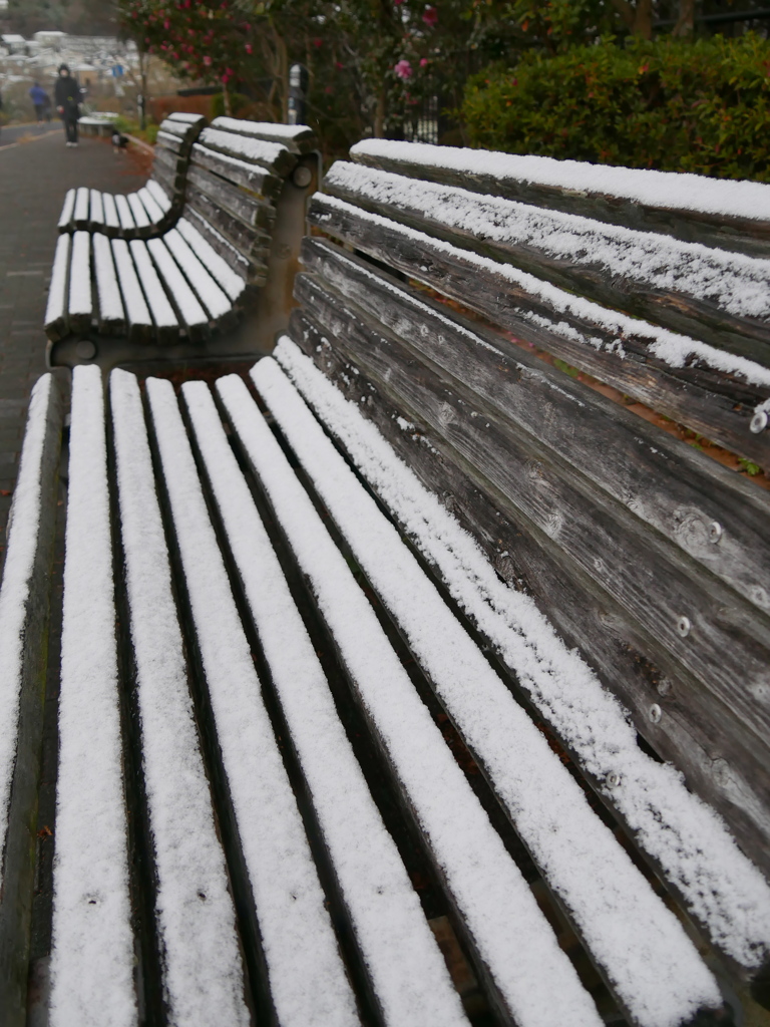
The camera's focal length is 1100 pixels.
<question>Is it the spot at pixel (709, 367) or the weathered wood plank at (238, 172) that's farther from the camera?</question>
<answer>I'd go with the weathered wood plank at (238, 172).</answer>
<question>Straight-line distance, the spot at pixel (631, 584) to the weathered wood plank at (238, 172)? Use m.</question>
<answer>They're about 3.10 m apart.</answer>
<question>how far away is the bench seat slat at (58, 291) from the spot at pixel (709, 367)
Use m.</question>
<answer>My estimate is 3.24 m.</answer>
